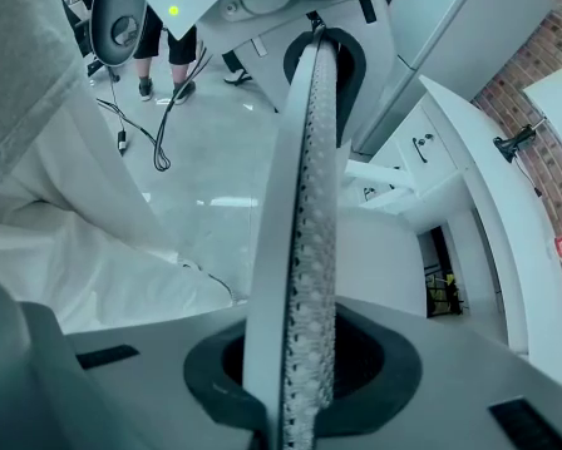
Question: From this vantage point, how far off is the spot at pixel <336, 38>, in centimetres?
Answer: 7.0

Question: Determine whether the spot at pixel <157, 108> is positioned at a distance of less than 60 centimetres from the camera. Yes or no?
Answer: No.

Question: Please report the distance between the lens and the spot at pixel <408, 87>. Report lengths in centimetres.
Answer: 65.0

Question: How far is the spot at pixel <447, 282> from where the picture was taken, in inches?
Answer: 35.7

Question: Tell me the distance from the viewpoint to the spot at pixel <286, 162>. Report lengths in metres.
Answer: 0.076

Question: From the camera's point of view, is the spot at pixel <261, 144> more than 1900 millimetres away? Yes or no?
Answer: No.

